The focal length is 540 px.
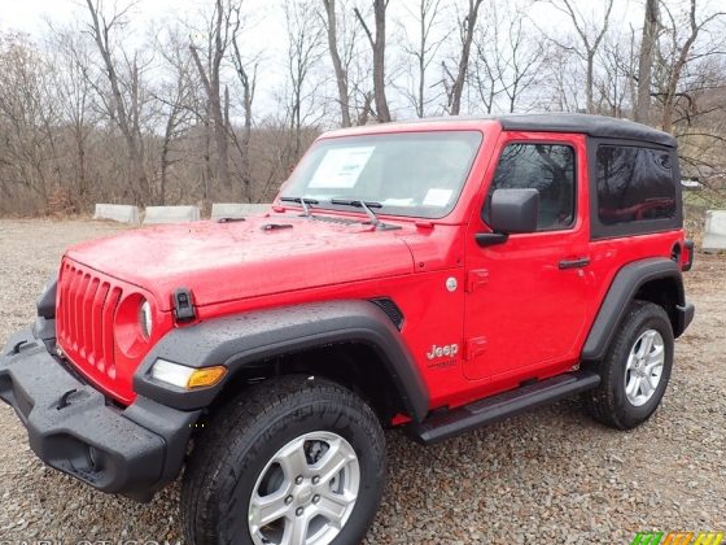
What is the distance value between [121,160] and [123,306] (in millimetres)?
25813

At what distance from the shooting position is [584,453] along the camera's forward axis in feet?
11.4

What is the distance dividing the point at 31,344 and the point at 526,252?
2682 mm

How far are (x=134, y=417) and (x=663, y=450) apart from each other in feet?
10.7

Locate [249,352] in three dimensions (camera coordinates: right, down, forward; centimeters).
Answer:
(-42, 29, 196)

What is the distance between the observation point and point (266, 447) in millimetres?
2048

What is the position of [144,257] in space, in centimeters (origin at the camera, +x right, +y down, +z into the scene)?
(-98, -7, 238)

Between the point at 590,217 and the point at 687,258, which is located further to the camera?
the point at 687,258

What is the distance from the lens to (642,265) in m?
3.65

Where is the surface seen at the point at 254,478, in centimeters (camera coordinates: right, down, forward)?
(-41, 79, 204)

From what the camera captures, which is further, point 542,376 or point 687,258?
point 687,258

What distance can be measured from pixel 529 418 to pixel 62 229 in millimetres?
16293

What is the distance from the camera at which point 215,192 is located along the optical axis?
968 inches

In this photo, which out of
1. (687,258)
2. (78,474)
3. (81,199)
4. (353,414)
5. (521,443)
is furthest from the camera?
(81,199)

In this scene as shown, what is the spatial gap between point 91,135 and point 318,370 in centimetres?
2543

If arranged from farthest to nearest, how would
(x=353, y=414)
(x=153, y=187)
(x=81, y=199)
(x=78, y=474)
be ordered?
1. (x=153, y=187)
2. (x=81, y=199)
3. (x=353, y=414)
4. (x=78, y=474)

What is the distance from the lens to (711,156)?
1386 cm

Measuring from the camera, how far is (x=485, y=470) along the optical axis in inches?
128

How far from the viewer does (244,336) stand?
1.97 m

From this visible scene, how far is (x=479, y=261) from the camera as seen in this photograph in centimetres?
273

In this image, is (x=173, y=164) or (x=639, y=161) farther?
(x=173, y=164)

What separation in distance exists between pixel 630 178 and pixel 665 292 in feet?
3.40

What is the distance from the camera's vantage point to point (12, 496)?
2823 millimetres
